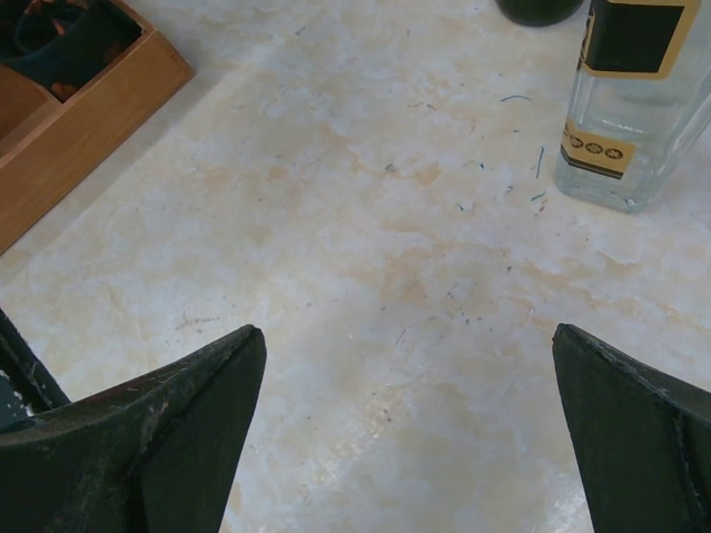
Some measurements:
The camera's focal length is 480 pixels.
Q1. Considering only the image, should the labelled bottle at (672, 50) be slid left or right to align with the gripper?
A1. left

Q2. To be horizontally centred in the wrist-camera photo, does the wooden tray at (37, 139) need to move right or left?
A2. right

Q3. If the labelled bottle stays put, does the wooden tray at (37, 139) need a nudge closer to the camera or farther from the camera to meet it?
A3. closer

